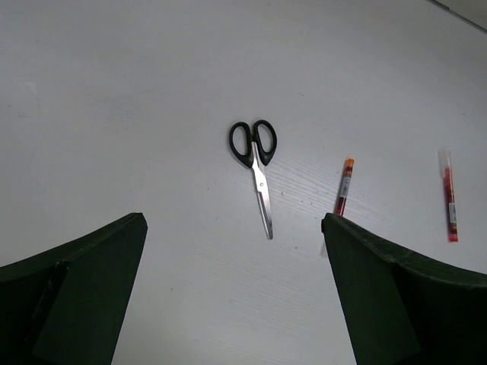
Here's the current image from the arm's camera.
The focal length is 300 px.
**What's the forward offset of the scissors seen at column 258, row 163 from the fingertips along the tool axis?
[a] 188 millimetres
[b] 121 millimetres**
[a] 188 millimetres

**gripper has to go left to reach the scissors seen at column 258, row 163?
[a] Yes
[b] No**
[b] No

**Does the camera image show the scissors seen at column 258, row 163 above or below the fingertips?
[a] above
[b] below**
[a] above

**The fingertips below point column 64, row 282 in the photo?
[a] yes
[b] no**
[b] no

